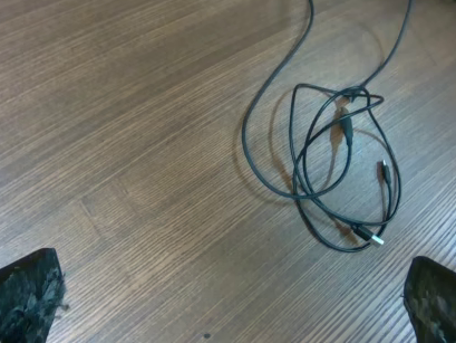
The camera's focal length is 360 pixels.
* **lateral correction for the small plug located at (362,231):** right
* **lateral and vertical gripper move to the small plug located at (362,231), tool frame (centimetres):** 13.5 right, then 18.6 down
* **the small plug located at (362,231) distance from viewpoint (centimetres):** 39.1
